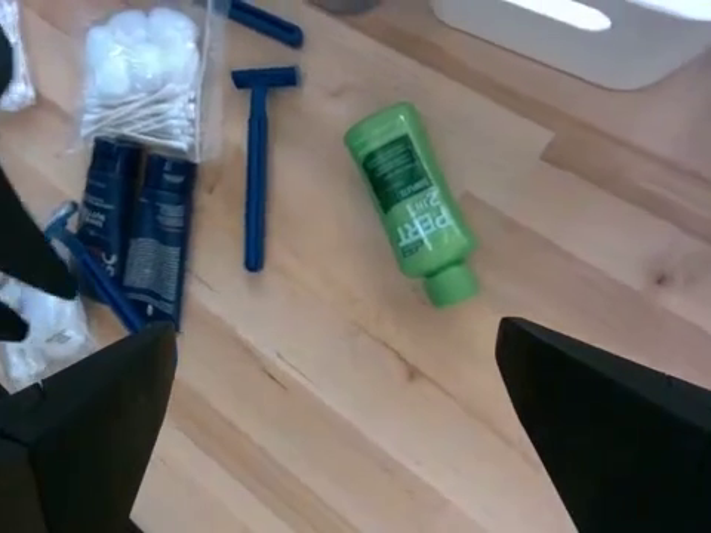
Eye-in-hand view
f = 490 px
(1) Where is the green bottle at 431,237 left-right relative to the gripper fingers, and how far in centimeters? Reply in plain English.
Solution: The TCP must translate sideways to align with the green bottle at 431,237, by 4.8 cm right.
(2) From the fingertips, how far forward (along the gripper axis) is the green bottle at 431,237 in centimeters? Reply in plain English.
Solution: The remaining forward travel before the fingers are even with the green bottle at 431,237 is 11.6 cm.
